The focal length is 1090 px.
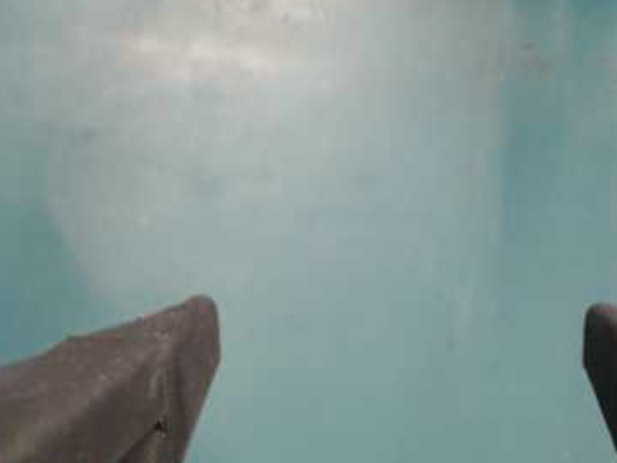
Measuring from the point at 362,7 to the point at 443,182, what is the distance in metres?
0.082

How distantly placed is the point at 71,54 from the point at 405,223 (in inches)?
5.05

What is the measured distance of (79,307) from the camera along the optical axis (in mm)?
306

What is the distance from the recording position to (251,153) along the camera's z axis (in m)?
0.340

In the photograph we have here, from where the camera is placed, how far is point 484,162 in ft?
1.109

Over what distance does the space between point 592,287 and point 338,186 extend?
0.082 m

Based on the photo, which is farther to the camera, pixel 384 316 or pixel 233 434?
pixel 384 316

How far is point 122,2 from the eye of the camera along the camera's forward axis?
1.254ft

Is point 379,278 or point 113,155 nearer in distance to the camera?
point 379,278

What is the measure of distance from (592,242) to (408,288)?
5.8cm

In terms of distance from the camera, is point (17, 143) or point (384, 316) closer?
point (384, 316)

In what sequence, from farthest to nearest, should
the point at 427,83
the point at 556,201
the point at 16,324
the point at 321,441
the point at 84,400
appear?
the point at 427,83
the point at 556,201
the point at 16,324
the point at 321,441
the point at 84,400

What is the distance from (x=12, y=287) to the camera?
311 millimetres

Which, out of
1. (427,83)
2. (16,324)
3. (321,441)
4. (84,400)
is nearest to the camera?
(84,400)

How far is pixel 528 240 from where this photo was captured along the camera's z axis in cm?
32.0

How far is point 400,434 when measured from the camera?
282 millimetres

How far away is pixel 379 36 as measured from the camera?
0.372 m

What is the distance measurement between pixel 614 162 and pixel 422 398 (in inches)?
4.17

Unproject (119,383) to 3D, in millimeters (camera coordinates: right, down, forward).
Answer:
(-21, 17, 121)

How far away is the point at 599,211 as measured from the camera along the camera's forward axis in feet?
1.070

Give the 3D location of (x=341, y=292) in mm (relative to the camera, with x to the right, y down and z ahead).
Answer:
(9, 17, 309)

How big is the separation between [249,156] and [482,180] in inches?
2.84

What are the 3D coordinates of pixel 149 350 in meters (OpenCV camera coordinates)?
(-0.019, 0.014, 0.133)
